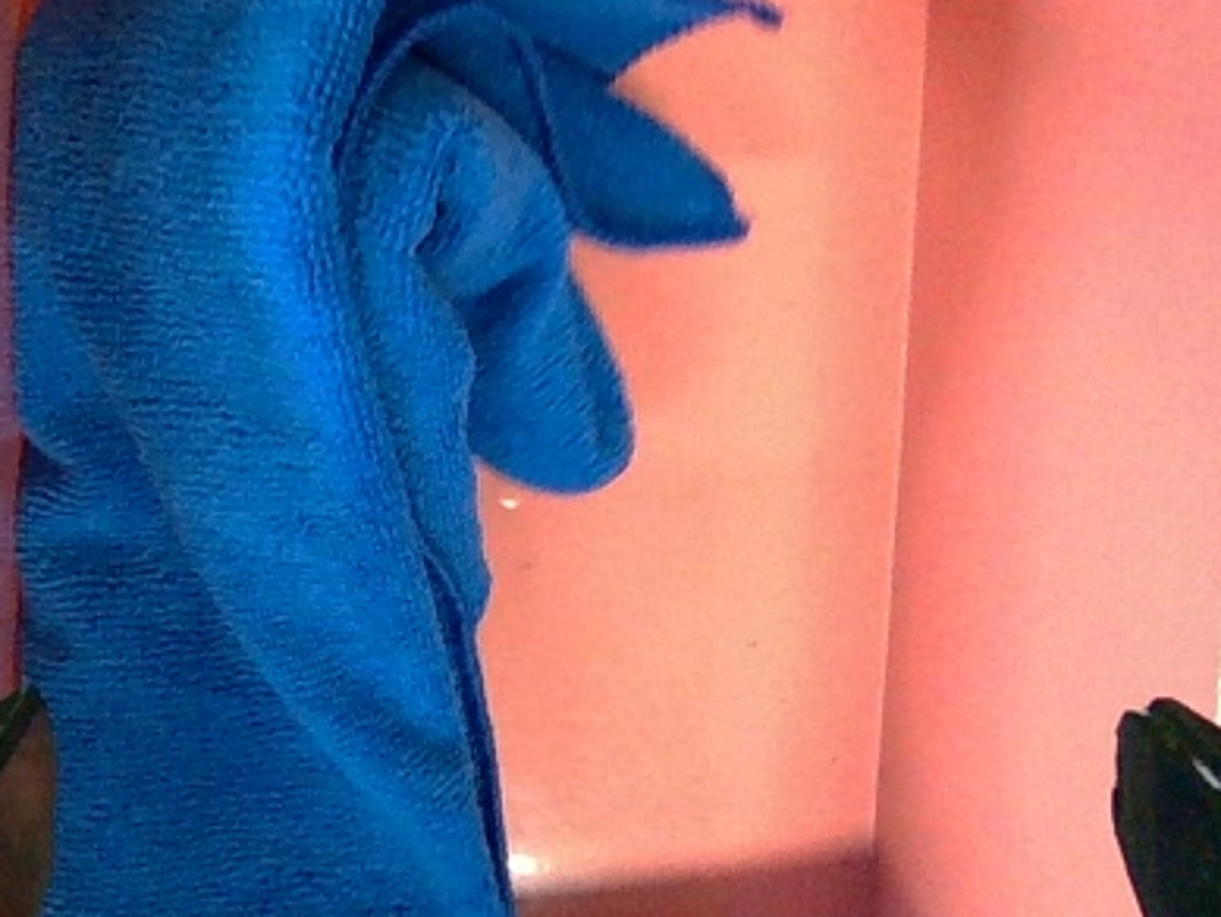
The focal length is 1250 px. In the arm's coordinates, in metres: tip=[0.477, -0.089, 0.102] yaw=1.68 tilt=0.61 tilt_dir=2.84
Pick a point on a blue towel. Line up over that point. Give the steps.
Blue towel: pixel (246, 472)
Going straight down, the gripper lands at: (300, 592)
Offset right in the image ≈ -0.011 m
Offset up in the image ≈ 0.021 m
Image right, in the arm's axes = (cos(yaw), sin(yaw)) = (cos(1.68), sin(1.68)) = (-0.109, 0.994)
Image up, in the arm's axes = (-sin(yaw), cos(yaw)) = (-0.994, -0.109)
Move = offset right × image right + offset up × image up = -0.011 × (-0.109, 0.994) + 0.021 × (-0.994, -0.109) = (-0.020, -0.013) m
Goal = tip + move = (0.477, -0.089) + (-0.020, -0.013) = (0.457, -0.102) m
Distance to move = √((-0.020)² + (-0.013)²) = 0.024 m
Lined up before the move (within 0.02 m)? 0.024 ≥ 0.02, so no
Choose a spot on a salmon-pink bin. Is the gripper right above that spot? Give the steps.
Salmon-pink bin: pixel (1059, 312)
Going straight down, the gripper lands at: (300, 592)
Offset right in the image ≈ 0.176 m
Offset up in the image ≈ 0.063 m
Image right, in the arm's axes = (cos(yaw), sin(yaw)) = (cos(1.68), sin(1.68)) = (-0.109, 0.994)
Image up, in the arm's axes = (-sin(yaw), cos(yaw)) = (-0.994, -0.109)
Move = offset right × image right + offset up × image up = 0.176 × (-0.109, 0.994) + 0.063 × (-0.994, -0.109) = (-0.082, 0.168) m
Goal = tip + move = (0.477, -0.089) + (-0.082, 0.168) = (0.395, 0.079) m
Distance to move = √((-0.082)² + 0.168²) = 0.187 m
Lined up (within 0.02 m)? 0.187 ≥ 0.02, so no
